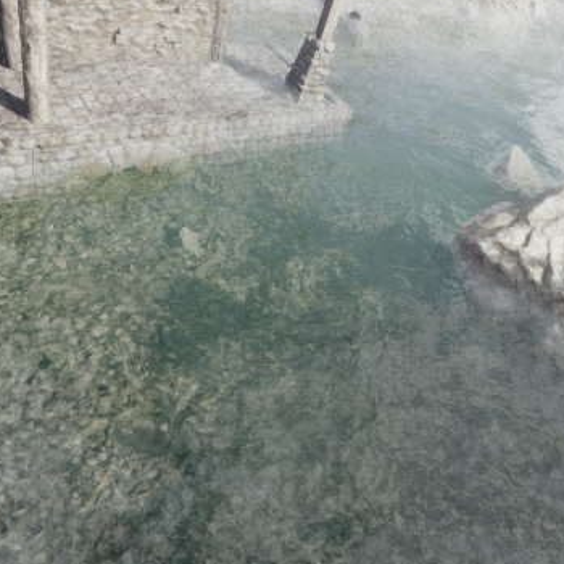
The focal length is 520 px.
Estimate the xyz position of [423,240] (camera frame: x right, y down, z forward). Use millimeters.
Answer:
(3219, -981, 11846)

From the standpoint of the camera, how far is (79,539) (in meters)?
6.36

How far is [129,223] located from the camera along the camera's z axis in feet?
32.5

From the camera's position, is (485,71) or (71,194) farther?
(485,71)

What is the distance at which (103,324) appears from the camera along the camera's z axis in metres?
8.33

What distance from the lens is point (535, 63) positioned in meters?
20.7

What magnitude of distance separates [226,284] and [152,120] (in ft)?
12.5

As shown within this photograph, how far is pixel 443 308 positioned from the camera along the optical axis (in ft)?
34.4

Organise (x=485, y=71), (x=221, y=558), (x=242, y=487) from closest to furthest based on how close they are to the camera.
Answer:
(x=221, y=558) → (x=242, y=487) → (x=485, y=71)

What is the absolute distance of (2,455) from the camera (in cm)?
674

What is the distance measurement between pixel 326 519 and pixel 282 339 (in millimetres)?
2909

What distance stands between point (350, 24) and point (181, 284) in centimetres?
1284

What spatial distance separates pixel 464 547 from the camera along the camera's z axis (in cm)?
738

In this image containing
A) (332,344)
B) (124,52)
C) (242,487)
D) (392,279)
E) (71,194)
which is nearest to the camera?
(242,487)

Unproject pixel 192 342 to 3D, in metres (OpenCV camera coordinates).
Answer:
(-1.48, 0.96, 8.56)

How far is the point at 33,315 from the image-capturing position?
26.7ft

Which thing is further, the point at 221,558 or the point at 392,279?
the point at 392,279

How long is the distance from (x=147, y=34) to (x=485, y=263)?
29.9 ft

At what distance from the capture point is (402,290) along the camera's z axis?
10592 mm

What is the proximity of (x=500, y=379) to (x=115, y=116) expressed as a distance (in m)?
8.97

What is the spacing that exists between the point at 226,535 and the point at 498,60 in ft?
65.1

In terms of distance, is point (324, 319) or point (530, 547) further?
point (324, 319)

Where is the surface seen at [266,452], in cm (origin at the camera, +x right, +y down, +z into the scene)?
(-23, 241, 765)
